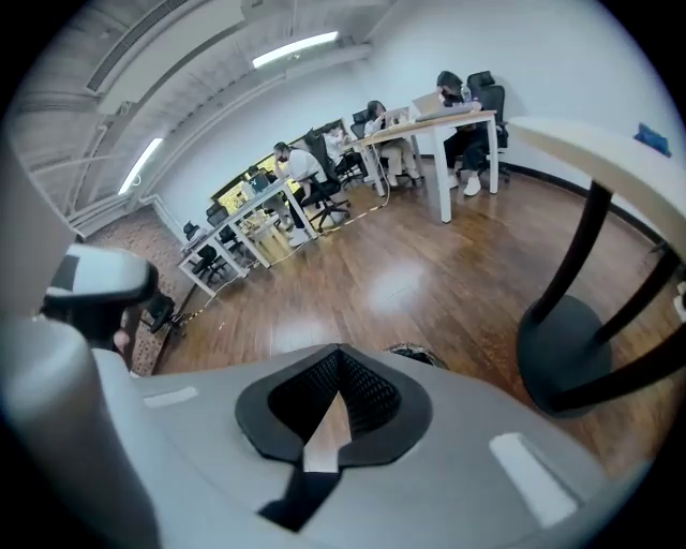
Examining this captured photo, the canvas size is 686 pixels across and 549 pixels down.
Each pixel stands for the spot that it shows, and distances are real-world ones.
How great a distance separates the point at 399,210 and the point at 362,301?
101.0cm

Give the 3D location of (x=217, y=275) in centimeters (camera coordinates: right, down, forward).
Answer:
(-242.9, 12.5, 257.6)

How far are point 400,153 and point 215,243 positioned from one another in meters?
2.359

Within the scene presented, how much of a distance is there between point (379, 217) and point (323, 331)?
117.0cm

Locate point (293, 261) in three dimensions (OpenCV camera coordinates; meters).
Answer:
(-0.541, -0.077, 1.623)

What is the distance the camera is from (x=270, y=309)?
1211 millimetres

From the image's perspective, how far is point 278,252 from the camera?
6.448ft

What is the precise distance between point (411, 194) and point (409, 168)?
1.269 ft

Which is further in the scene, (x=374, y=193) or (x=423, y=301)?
(x=374, y=193)

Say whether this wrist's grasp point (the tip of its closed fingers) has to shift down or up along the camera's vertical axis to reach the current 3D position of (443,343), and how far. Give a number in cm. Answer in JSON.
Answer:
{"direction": "down", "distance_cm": 25.5}

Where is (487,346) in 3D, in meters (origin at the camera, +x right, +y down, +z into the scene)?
(0.552, 0.305, 0.468)

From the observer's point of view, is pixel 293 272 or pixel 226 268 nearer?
pixel 293 272

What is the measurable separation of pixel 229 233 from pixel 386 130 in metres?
3.082

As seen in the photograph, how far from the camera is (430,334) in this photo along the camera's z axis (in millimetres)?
618

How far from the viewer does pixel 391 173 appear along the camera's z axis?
67.06 inches

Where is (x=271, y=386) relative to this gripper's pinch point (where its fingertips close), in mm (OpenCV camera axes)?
(-26, 0, -47)

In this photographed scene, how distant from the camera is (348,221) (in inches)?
67.59

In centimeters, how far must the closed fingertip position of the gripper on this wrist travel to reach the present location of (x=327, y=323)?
83.9

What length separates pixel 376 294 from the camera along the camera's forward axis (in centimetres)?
89.5

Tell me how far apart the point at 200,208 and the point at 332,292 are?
12.280ft

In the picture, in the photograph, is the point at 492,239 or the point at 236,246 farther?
the point at 236,246

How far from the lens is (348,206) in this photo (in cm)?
203.3

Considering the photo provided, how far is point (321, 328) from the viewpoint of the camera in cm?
88.7

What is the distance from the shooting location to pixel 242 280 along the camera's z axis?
73.84 inches

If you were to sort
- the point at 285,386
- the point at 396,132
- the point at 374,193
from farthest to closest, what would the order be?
the point at 374,193
the point at 396,132
the point at 285,386

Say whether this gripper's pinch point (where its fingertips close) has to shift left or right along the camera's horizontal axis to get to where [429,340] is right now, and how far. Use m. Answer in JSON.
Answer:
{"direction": "right", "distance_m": 0.362}

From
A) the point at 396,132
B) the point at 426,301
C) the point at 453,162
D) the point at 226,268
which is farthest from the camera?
the point at 226,268
